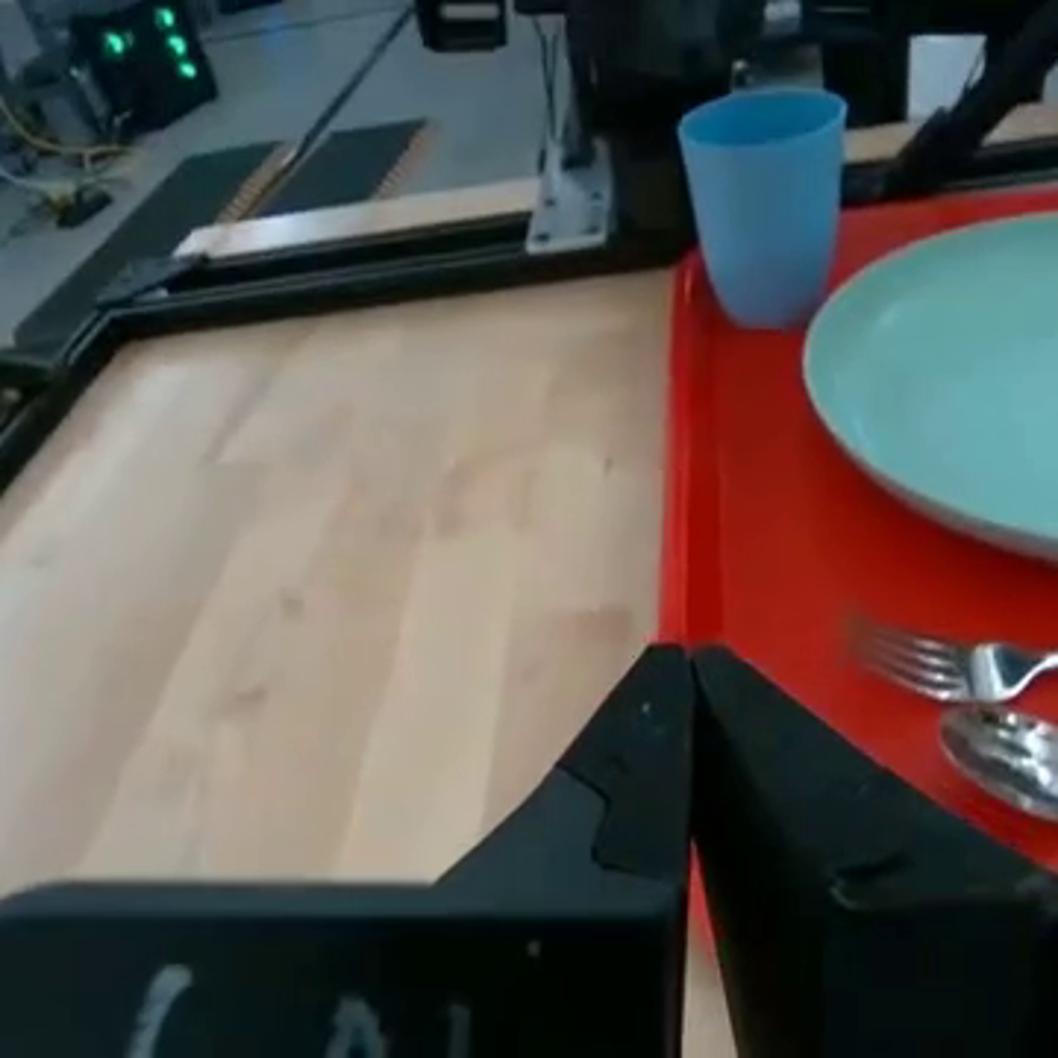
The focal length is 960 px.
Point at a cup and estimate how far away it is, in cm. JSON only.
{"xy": [753, 245], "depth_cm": 46.8}
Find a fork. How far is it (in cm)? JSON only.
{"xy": [962, 674], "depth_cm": 31.5}
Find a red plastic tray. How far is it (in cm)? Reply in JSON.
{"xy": [800, 548], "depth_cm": 37.6}
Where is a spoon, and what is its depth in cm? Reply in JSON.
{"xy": [1009, 747], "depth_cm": 27.5}
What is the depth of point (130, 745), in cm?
36.1
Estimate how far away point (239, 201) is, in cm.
334.0
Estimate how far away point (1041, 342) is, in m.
0.440
